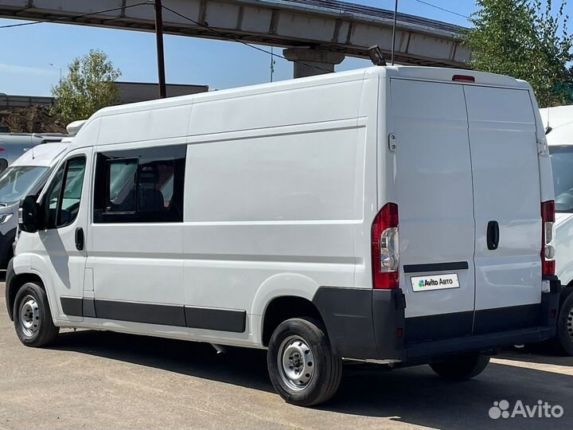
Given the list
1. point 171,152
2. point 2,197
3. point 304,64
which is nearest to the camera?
point 171,152

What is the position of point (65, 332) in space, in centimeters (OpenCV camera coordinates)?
(-269, 143, 1084)

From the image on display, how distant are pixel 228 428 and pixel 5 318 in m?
6.51

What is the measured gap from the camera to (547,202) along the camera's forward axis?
7688mm

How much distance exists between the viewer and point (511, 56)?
21203mm

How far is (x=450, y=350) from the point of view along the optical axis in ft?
22.4

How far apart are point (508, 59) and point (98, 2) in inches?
732

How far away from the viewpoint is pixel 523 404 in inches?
293

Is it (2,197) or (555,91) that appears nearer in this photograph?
(2,197)

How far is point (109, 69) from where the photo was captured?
61188 millimetres

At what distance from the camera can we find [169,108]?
8438 mm

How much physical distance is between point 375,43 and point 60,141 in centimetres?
2726

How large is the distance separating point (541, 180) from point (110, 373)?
4.39 meters

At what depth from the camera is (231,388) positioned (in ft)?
26.1

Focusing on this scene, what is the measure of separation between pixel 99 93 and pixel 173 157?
174 ft

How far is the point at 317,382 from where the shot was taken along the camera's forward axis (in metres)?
6.95

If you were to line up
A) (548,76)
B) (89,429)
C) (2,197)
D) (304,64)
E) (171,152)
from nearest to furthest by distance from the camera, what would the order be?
(89,429) < (171,152) < (2,197) < (548,76) < (304,64)

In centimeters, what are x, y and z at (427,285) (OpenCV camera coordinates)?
(107, 53, 675)

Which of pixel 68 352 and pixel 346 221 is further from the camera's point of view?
pixel 68 352

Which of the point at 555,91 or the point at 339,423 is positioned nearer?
the point at 339,423

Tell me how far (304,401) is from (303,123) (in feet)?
7.28

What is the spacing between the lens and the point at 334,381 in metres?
6.97

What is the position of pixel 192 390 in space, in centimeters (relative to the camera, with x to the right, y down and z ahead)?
(-82, 154, 784)
